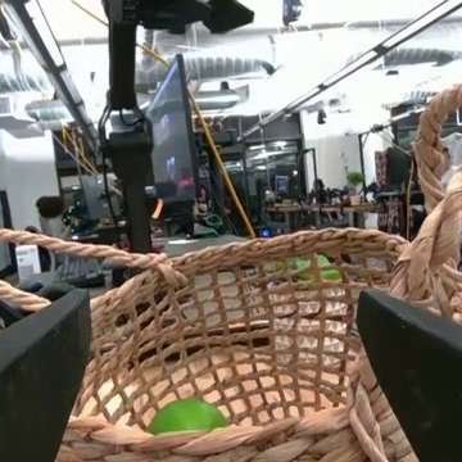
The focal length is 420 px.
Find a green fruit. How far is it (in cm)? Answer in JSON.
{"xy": [188, 415], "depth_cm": 37.5}
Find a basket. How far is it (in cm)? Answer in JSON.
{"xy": [222, 312], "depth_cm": 40.5}
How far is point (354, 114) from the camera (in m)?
5.481
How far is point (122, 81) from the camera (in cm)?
67.3
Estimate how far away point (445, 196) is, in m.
0.123
